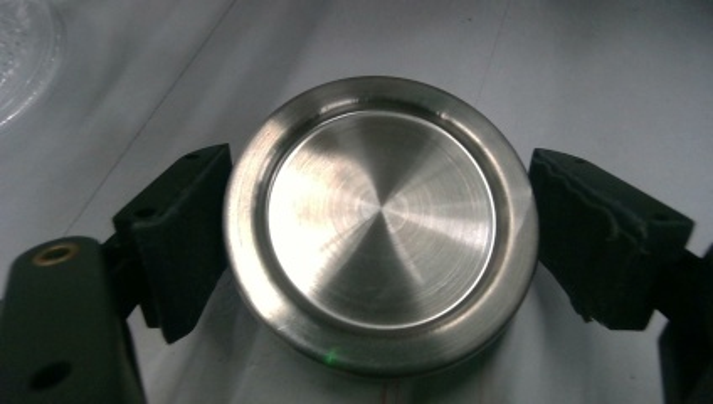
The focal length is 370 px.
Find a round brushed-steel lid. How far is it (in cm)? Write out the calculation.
Position in the image: (382, 216)
Opposite edges: (226, 226), (535, 226)
Apparent size = 535 − 226 = 309 px
True size ≈ 6.5 cm
Depth = focal length × true size ÷ apparent size = 370 × 6.5 ÷ 309 = 7.8 cm
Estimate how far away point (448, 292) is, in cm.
7.3
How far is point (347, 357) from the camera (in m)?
0.072
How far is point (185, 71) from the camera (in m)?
0.119
